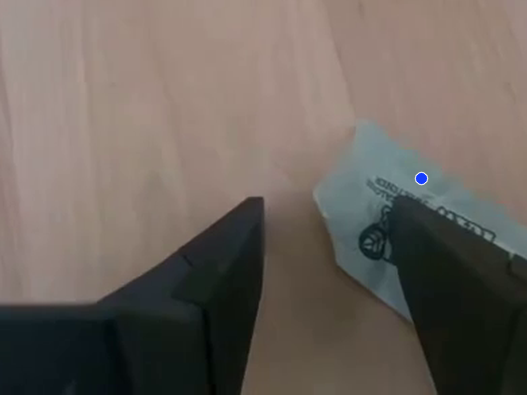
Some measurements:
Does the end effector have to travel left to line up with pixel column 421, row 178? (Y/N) N.
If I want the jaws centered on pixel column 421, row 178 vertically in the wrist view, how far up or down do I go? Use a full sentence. The tool-frame vertical offset from the gripper line to pixel column 421, row 178 comes out to 0.6 in up.
